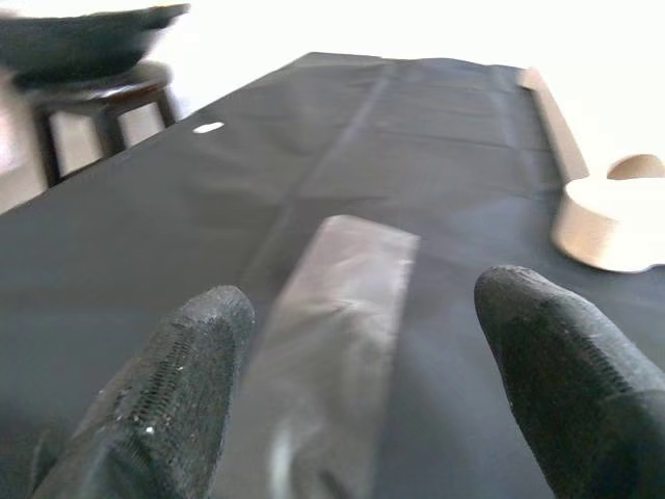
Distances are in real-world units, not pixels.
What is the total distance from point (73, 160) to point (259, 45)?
0.418 m

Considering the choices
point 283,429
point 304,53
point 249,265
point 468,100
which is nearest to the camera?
point 283,429

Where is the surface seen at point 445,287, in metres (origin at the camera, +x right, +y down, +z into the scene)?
(0.058, 0.020, 0.229)

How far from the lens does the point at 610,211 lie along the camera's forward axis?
0.246 m

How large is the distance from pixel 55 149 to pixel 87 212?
0.637 m

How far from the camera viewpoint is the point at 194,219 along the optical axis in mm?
275

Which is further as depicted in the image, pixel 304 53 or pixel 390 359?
pixel 304 53

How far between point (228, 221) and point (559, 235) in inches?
8.53

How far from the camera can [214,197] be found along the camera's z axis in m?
0.301

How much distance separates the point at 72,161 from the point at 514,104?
30.48 inches

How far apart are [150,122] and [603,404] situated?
857 mm

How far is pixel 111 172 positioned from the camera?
33.0 centimetres

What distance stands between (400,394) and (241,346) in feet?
0.323

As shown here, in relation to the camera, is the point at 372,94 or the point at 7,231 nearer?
the point at 7,231

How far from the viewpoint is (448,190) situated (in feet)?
1.074

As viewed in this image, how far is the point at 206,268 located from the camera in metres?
0.234

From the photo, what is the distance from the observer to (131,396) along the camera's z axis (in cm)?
6.1

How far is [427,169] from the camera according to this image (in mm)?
357

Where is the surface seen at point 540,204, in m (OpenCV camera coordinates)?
(0.153, -0.035, 0.318)

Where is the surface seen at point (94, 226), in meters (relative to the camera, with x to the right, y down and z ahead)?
(-0.152, -0.015, 0.264)

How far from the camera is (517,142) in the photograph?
0.421m

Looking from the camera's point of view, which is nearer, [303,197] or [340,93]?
[303,197]

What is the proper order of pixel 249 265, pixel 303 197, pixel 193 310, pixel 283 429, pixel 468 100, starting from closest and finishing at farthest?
1. pixel 193 310
2. pixel 283 429
3. pixel 249 265
4. pixel 303 197
5. pixel 468 100
